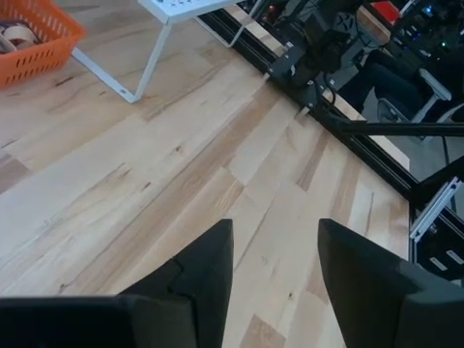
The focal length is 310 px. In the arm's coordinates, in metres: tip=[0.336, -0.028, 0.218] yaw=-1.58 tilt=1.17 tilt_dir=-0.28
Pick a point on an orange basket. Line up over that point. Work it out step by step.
Orange basket: at (13, 59)
Spot straight below the gripper: below the image
Error right in the image ≈ -0.178 m
Error up in the image ≈ 0.225 m
Image right, in the arm's axes = (cos(yaw), sin(yaw)) = (cos(-1.58), sin(-1.58)) = (-0.009, -1.000)
Image up, in the arm's axes = (-sin(yaw), cos(yaw)) = (1.000, -0.009)
Move = error right × image right + error up × image up = -0.178 × (-0.009, -1.000) + 0.225 × (1.000, -0.009) = (0.227, 0.176) m
New position = tip + move = (0.336, -0.028) + (0.227, 0.176) = (0.563, 0.148) m
Length of the move = √(0.227² + 0.176²) = 0.287 m
Lined up to begin with (within 0.02 m)? 0.287 ≥ 0.02, so no
